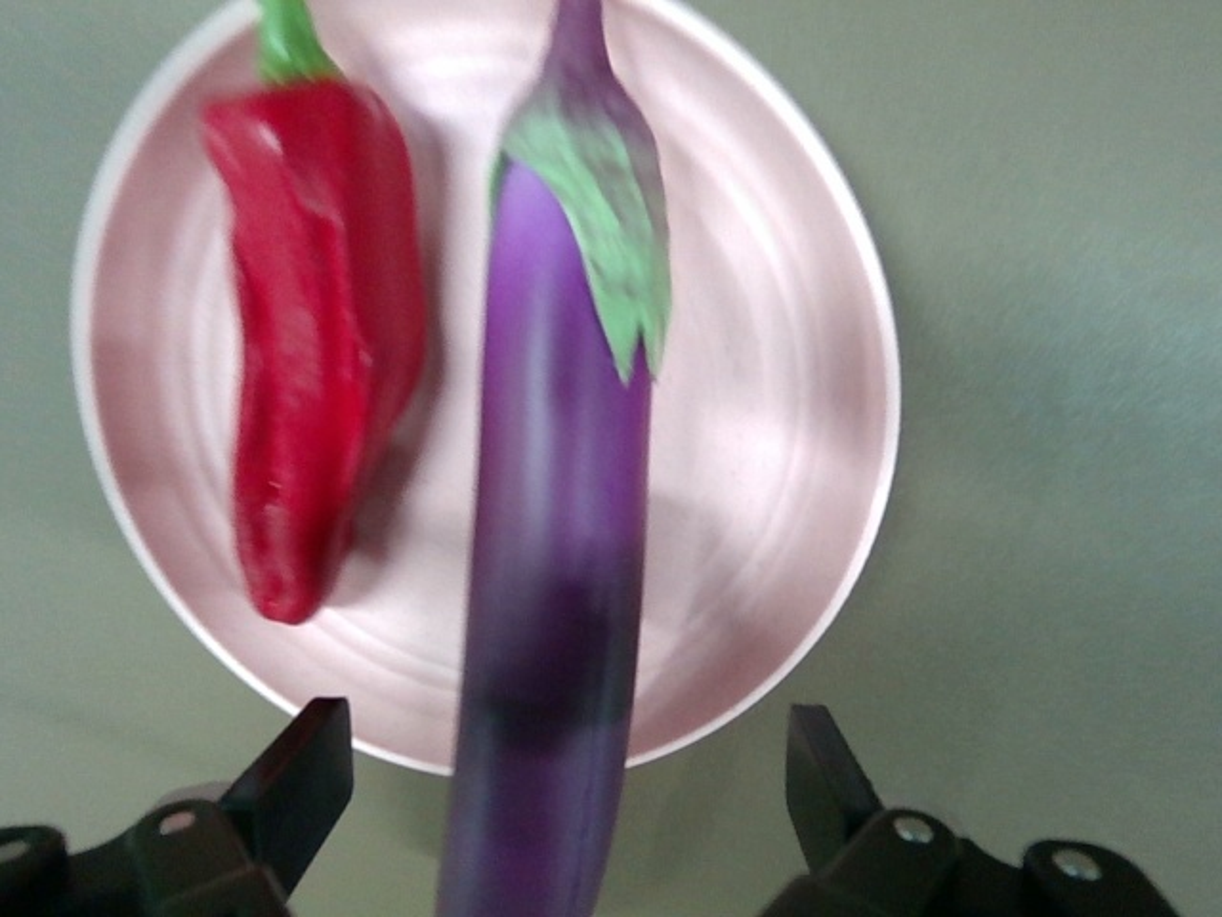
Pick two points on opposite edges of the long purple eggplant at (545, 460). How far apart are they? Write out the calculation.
Actual size ≈ 3.0 cm
Opposite edges: (481, 455), (646, 468)
Apparent size = sqrt((646 - 481)^2 + (468 - 455)^2) = 166 px
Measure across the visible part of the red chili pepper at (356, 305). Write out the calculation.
Actual size ≈ 3.9 cm
Opposite edges: (241, 314), (422, 300)
Apparent size = sqrt((422 - 241)^2 + (314 - 300)^2) = 182 px
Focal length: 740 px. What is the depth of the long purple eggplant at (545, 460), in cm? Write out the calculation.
Depth = focal length * actual size / apparent size = 740 * 3.0 / 166 = 13.4 cm
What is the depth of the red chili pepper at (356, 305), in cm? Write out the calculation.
Depth = focal length * actual size / apparent size = 740 * 3.9 / 182 = 15.9 cm
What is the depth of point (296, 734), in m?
0.132
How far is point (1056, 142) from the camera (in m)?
0.164
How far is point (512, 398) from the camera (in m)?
0.127
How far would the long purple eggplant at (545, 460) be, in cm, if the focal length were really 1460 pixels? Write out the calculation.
Depth = focal length * actual size / apparent size = 1460 * 3.0 / 166 = 26.4 cm
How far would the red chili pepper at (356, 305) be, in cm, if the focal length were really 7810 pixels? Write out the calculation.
Depth = focal length * actual size / apparent size = 7810 * 3.9 / 182 = 167.4 cm
